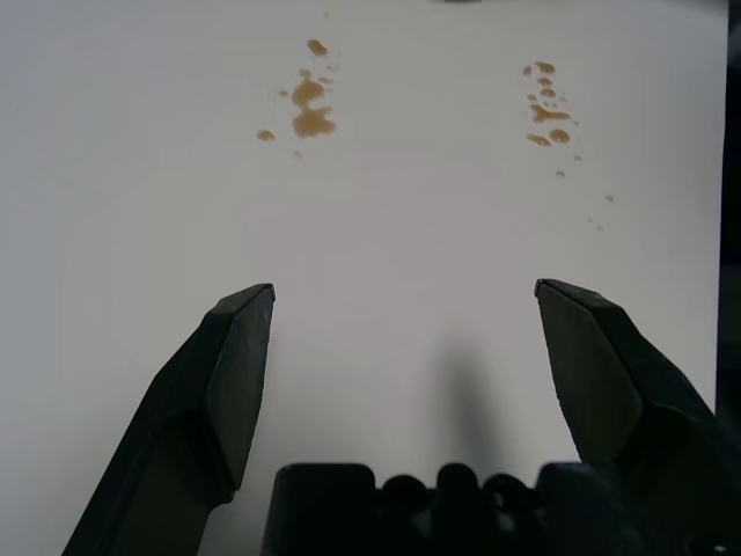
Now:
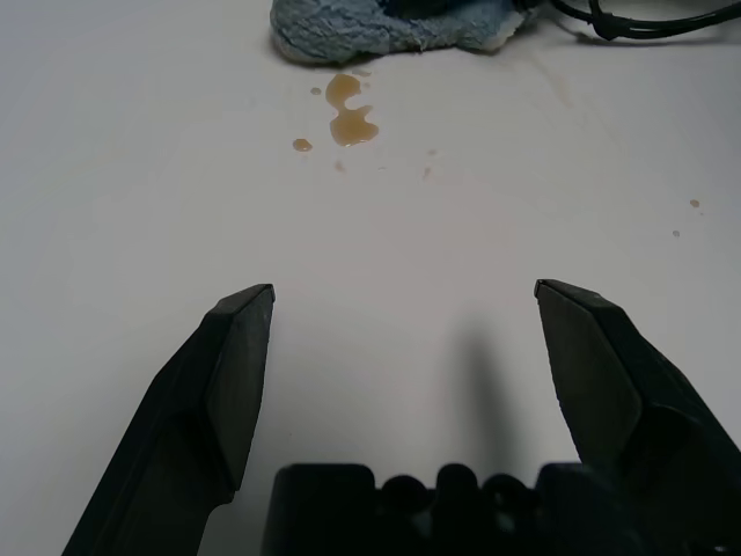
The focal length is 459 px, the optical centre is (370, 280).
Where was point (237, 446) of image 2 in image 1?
on the gripper
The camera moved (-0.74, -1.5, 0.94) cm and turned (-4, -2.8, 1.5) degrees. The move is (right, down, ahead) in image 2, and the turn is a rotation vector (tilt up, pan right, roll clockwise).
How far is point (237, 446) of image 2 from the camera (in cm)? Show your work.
Match in image 1: it moves with the camera, so can't triangulate
Depth ≈ 9.0 cm
